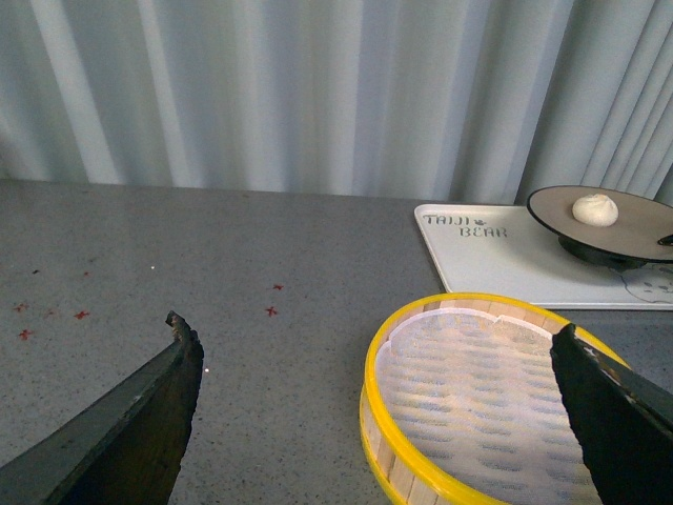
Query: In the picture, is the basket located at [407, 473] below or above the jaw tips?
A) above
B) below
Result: B) below
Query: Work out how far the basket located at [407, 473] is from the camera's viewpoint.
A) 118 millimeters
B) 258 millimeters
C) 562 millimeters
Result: B) 258 millimeters
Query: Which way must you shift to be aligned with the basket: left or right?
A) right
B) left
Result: A) right
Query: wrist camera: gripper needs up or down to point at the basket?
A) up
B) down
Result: B) down
